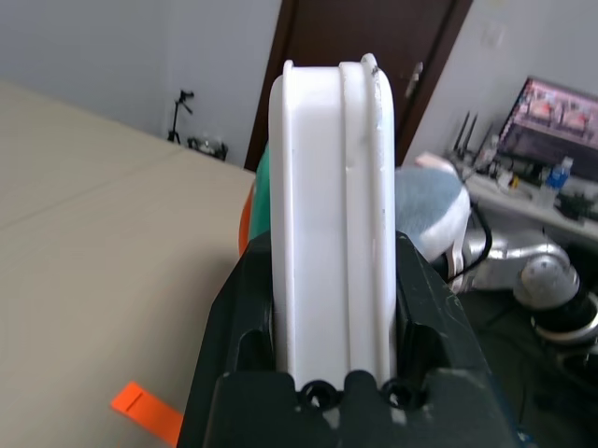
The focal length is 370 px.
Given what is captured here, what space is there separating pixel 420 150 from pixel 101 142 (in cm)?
173.8

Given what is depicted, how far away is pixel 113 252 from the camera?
17.51 inches

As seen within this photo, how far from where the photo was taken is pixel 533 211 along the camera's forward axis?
1.486 metres

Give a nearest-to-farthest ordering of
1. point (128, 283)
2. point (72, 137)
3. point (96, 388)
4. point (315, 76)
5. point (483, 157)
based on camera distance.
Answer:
point (315, 76), point (96, 388), point (128, 283), point (72, 137), point (483, 157)

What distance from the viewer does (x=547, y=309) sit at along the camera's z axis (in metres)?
0.363

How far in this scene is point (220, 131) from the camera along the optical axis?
7.537 feet

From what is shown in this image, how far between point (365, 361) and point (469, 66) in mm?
2109

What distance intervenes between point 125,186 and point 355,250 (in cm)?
59.8

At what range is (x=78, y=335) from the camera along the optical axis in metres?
0.329

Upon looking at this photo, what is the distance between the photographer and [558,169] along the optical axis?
1.741 m

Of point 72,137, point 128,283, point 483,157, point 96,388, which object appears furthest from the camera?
point 483,157

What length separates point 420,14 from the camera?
69.11 inches

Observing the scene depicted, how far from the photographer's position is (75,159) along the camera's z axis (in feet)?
2.021

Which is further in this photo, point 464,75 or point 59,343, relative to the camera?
point 464,75

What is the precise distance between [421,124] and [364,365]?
211.3 cm

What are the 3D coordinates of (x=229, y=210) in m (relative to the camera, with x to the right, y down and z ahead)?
(-0.126, -0.027, 0.652)

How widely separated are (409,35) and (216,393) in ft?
6.788

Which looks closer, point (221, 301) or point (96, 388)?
point (221, 301)

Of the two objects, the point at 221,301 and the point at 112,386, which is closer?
the point at 221,301

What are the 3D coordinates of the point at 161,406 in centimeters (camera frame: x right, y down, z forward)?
(-11.5, 14.9, 30.1)

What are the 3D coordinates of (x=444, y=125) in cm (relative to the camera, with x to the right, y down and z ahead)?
(77.5, -54.2, 198.4)

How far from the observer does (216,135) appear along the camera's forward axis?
7.595 feet

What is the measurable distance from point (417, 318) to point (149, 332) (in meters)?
0.343
